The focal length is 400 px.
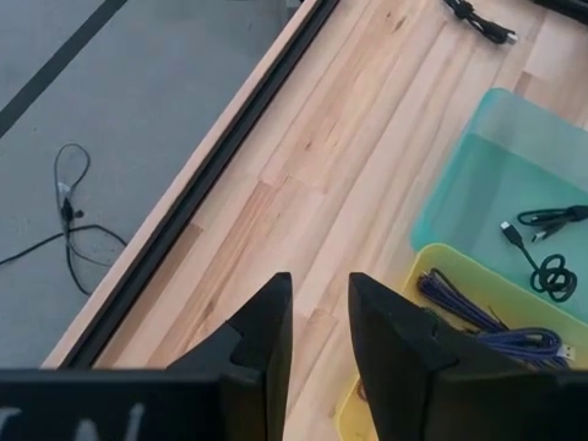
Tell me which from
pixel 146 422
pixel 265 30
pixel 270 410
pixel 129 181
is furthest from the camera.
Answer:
pixel 265 30

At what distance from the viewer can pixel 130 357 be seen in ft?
1.214

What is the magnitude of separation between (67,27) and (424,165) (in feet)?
5.344

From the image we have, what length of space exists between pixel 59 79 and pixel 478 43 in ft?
4.791

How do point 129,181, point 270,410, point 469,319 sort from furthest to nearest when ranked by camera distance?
point 129,181, point 469,319, point 270,410

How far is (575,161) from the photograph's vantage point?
0.436 metres

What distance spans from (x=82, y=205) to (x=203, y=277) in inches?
42.19

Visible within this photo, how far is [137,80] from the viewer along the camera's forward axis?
4.771 feet

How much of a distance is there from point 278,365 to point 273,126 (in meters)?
0.411

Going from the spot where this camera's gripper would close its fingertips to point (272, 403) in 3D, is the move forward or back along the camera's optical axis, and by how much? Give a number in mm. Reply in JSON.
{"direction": "back", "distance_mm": 44}

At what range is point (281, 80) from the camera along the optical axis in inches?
18.51

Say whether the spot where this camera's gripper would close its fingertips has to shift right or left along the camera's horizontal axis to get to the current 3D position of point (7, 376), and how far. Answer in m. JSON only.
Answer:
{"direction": "left", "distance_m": 0.034}

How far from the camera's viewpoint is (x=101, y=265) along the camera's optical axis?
1220 millimetres

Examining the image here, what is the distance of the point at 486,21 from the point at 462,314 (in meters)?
0.377

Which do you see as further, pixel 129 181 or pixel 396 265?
pixel 129 181

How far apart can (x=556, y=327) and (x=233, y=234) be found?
0.316m

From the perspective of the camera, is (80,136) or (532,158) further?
(80,136)

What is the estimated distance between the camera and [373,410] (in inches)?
3.46

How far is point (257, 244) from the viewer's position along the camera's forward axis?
1.352 ft

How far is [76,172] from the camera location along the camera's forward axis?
4.316 ft

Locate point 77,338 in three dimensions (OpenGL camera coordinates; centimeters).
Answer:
(-20.1, -11.0, -36.2)

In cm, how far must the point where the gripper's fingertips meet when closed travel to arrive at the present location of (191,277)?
31.1

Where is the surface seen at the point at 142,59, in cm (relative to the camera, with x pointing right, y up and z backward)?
(-57.3, 60.9, -148.9)

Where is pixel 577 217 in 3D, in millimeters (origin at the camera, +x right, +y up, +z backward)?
(308, 3, -432)

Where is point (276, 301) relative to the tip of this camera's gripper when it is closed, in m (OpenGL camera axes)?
(-0.012, 0.003, 0.025)

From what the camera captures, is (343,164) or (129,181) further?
(129,181)

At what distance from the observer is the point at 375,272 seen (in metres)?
0.410
